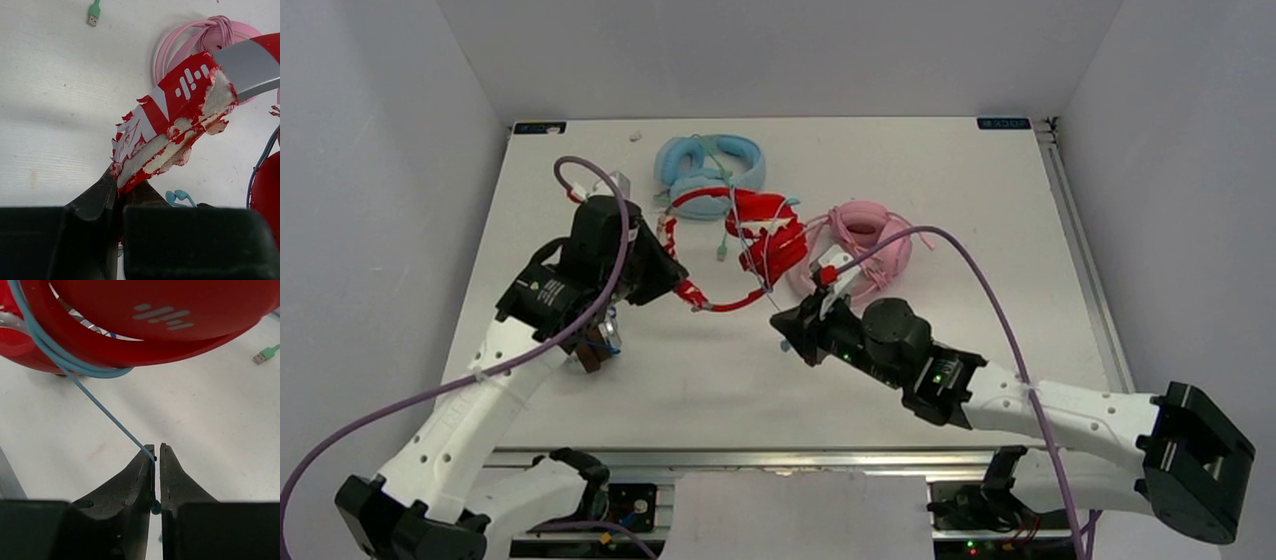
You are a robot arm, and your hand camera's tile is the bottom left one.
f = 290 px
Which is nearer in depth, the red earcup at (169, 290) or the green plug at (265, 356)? The red earcup is closest.
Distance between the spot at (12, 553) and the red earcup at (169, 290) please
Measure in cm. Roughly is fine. roughly 7 cm
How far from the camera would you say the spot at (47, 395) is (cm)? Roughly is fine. Somewhere near 45 cm.
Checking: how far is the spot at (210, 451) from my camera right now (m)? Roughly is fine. Roughly 0.34 m.
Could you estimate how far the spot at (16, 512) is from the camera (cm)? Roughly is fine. 4 cm from the camera.
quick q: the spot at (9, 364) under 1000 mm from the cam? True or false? True
